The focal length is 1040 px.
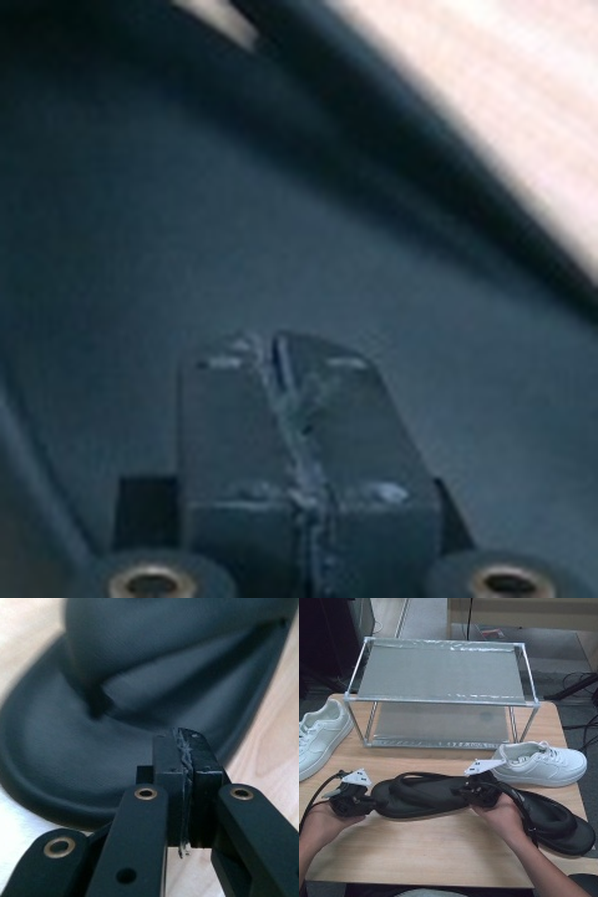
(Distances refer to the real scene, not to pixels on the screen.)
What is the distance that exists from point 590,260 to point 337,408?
10.9 centimetres

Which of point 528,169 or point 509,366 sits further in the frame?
point 528,169

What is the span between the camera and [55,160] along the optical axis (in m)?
0.207

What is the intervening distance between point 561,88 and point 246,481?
15.4cm

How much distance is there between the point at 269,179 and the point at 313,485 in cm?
12.7

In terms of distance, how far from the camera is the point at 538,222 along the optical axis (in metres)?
0.190

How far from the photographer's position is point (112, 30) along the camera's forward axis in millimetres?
222

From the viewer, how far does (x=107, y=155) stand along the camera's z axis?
208 mm

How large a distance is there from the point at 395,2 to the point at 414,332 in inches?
3.33

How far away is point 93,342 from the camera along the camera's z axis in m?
0.184

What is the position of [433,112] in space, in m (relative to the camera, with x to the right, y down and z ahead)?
(0.024, -0.034, 0.199)

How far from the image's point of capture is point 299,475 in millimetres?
82

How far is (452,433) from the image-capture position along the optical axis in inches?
6.73

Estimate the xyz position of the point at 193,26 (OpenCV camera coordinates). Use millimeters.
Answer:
(-22, -56, 218)

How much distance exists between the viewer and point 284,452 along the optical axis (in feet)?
0.280

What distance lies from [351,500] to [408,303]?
0.109 meters

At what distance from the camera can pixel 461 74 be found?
0.714 ft

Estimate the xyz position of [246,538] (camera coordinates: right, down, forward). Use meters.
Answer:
(-0.004, 0.018, 0.078)
